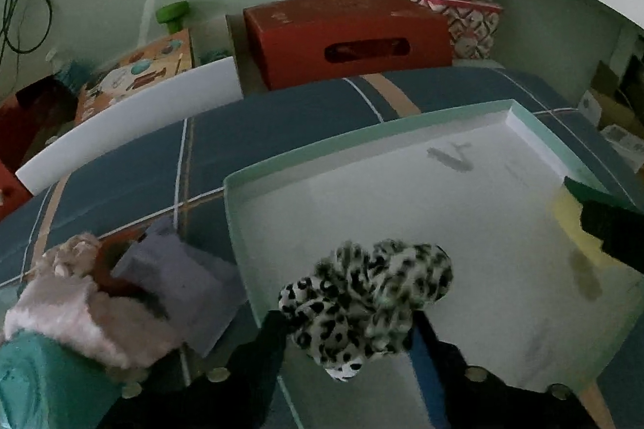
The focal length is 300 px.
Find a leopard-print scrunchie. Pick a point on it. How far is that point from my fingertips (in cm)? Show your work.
Where the fingertips would meet: at (343, 319), depth ≈ 13.1 cm
Leopard-print scrunchie: at (368, 296), depth ≈ 11.4 cm
Ahead = object depth - fingertip depth = 11.4 - 13.1 = -1.7 cm
Right of the fingertips ≈ 0.9 cm
Down from the fingertips ≈ -1.4 cm
Distance = sqrt(ahead^2 + right^2 + down^2) = sqrt((-1.7)^2 + 0.9^2 + (-1.4)^2) = 2.4 cm
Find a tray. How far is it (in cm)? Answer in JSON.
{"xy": [267, 167], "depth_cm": 20.4}
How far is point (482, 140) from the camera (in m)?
0.255
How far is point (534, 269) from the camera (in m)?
0.184
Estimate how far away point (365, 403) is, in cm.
14.6
